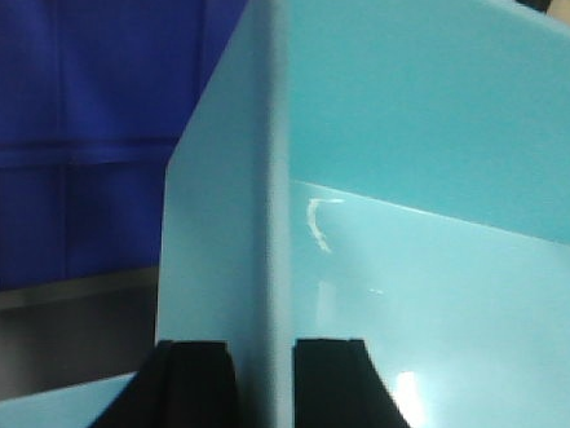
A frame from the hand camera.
**Question:** Now find how far the surface at (73, 286) is from the surface at (363, 411). Measure in cm.
**Answer:** 61.6 cm

**Question:** does the surface at (367, 73) sit further than 14 cm away from the lens
**Answer:** yes

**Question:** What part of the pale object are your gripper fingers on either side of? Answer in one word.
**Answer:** Edge

**Question:** Given the pale bin at (432, 110) and the surface at (73, 286), return the one closer to the camera.
**Answer:** the pale bin at (432, 110)

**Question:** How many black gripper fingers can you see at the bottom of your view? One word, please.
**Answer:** Two

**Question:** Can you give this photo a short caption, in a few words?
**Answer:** Close-up of a pale blue plastic surface

**Question:** distance from the surface at (367, 73) to the pale bin at (432, 110) (cm)?
**Answer:** 3.4 cm

